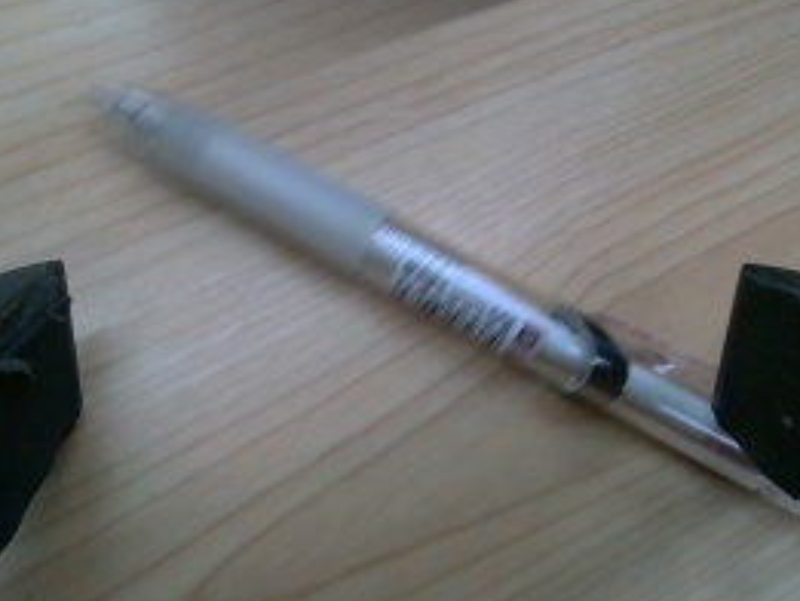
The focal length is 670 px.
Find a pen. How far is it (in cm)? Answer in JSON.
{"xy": [338, 225], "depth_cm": 10.8}
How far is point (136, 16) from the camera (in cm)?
12.6
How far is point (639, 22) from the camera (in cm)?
14.0
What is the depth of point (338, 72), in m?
0.127
